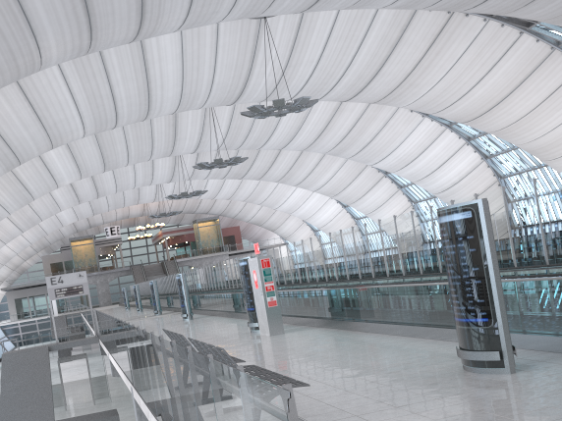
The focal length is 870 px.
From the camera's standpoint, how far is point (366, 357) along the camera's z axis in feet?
41.3

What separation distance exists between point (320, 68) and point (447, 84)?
8.17 meters

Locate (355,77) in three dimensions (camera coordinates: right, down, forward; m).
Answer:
(4.35, -7.81, 51.86)

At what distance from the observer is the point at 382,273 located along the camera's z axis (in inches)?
787

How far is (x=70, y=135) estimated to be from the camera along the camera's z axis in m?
50.0

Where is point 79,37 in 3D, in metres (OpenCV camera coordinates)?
(-7.34, -6.26, 32.08)

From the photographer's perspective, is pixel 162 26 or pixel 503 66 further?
pixel 503 66

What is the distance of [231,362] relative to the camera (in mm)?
7632

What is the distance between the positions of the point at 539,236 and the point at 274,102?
30097 millimetres

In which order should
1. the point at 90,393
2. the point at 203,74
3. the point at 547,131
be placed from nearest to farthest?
1. the point at 203,74
2. the point at 547,131
3. the point at 90,393

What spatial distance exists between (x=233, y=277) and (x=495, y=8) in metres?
16.6

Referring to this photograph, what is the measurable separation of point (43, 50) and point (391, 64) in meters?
24.4

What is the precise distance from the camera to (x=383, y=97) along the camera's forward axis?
5537cm

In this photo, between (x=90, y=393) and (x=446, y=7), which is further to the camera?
(x=90, y=393)

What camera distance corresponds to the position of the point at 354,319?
17.6 metres

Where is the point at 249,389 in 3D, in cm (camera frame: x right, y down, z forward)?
(-15, 83, 398)

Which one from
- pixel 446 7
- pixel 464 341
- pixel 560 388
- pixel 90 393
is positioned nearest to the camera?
pixel 560 388

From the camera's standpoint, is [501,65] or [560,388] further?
[501,65]

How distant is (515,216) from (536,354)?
4.06 meters

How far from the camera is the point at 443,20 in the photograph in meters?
48.3

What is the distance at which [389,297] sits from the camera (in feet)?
50.7

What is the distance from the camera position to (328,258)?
2394cm

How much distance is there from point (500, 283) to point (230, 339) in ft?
40.1
